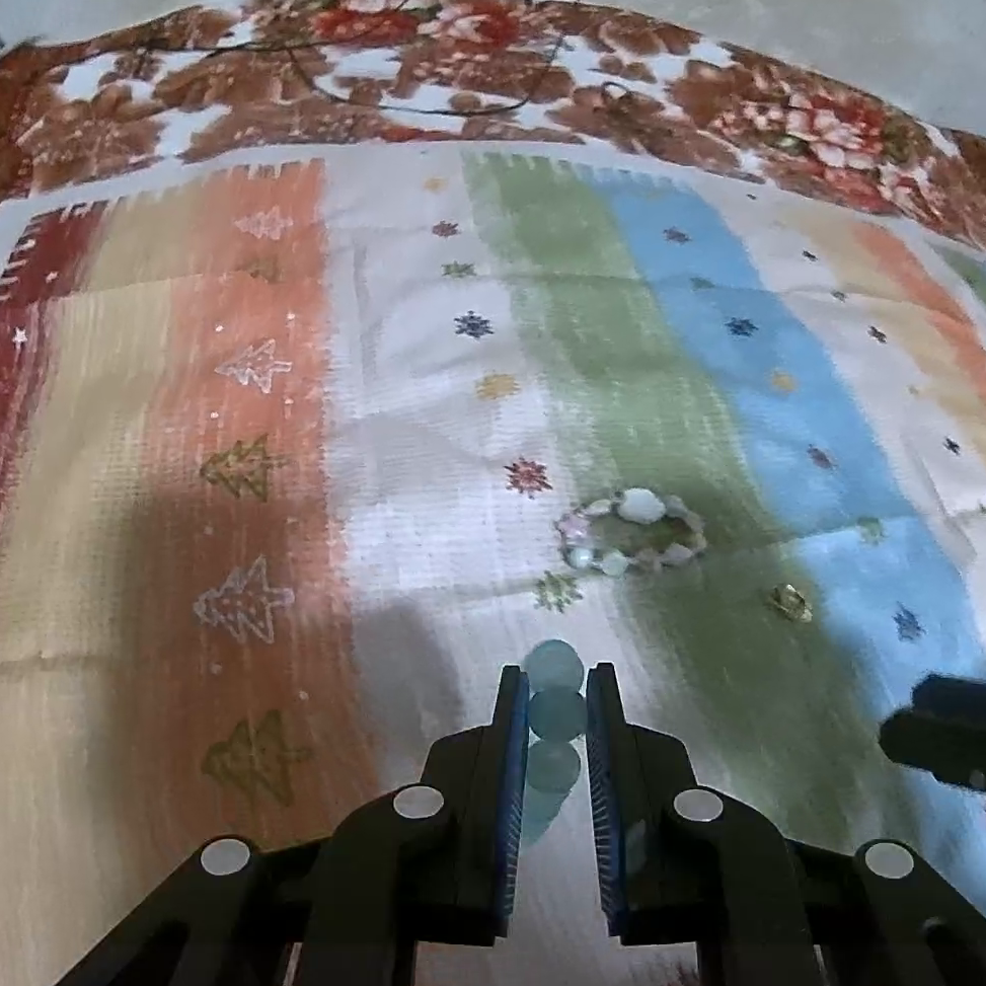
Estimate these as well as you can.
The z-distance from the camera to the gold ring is 29.4 centimeters.
